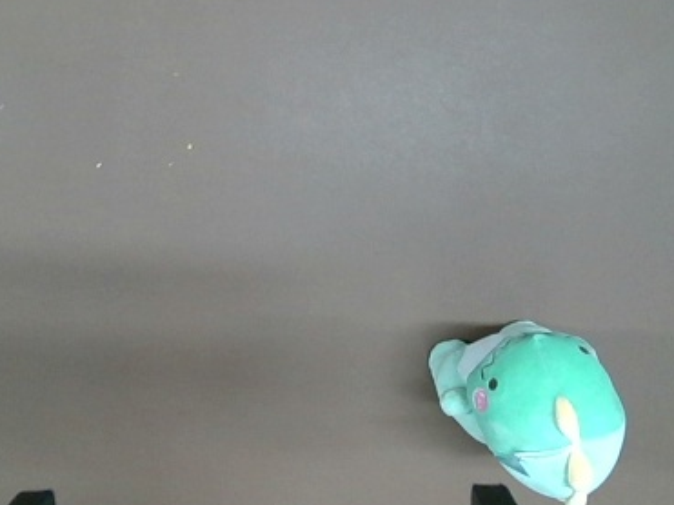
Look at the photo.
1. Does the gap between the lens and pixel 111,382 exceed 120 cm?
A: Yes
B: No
B
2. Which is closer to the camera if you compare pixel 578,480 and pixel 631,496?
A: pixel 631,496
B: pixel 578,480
B
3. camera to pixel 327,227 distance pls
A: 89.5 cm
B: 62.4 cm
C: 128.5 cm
B
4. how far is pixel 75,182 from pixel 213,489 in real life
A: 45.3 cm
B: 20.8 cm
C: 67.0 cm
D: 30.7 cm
D
